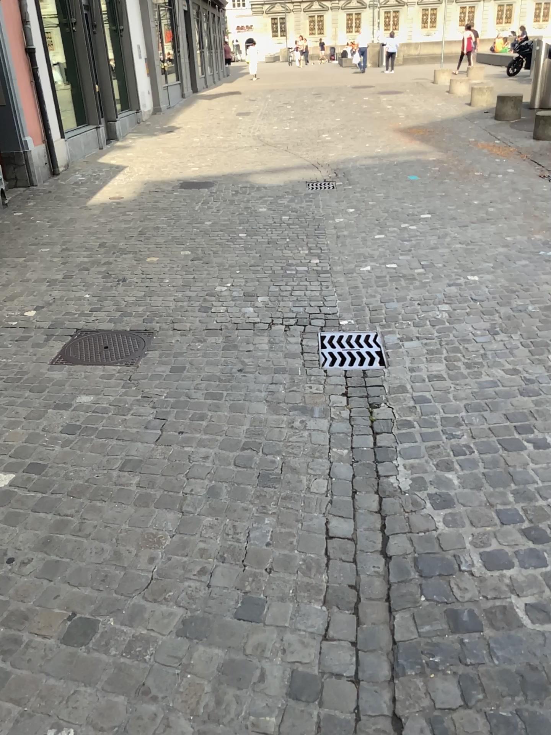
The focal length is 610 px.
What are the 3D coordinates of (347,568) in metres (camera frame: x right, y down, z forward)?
(0.25, 0.70, 2.05)

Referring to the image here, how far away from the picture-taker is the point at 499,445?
8.54 feet

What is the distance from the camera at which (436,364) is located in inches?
131

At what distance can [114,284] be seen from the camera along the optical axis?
4.67m

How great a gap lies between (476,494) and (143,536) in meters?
1.26

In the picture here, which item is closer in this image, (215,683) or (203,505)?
(215,683)

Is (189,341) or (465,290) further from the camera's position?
(465,290)

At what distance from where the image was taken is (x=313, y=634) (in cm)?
182

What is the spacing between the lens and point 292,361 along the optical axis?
3.46 meters

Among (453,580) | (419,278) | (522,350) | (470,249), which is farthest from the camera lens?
(470,249)

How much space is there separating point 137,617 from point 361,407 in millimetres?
1501

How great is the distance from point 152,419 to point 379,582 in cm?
140

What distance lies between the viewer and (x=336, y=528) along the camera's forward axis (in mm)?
2236

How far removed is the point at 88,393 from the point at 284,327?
1.31m

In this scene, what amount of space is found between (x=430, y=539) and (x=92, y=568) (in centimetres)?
117

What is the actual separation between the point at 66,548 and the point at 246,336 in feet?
6.31

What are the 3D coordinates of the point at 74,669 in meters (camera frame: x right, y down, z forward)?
(-0.57, 0.88, 1.73)

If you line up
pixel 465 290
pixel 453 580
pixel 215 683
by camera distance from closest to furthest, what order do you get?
1. pixel 215 683
2. pixel 453 580
3. pixel 465 290

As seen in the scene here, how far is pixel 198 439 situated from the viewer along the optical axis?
2777 mm

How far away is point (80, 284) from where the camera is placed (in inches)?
184

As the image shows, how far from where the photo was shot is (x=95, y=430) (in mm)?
2844

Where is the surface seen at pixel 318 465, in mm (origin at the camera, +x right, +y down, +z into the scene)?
(188, 448, 2582)

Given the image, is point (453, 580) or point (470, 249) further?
point (470, 249)
